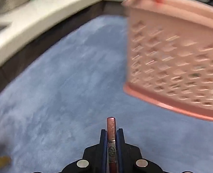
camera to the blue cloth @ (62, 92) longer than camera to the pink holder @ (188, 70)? Yes.
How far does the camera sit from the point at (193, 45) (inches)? ~5.2 inches.
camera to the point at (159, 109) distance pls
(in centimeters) ~21.4 centimeters.
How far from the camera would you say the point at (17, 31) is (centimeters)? ~32.1 centimeters.
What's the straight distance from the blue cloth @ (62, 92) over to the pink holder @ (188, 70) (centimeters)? ~19.7 centimeters.
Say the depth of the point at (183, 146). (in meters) ~0.170 meters.
